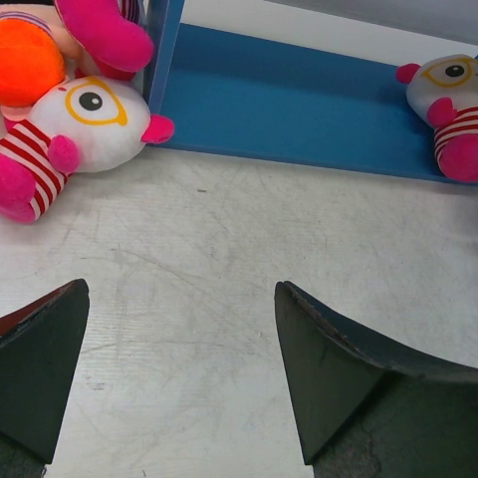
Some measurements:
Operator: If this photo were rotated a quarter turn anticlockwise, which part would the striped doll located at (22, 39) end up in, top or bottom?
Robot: bottom
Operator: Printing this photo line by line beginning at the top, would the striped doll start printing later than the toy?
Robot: no
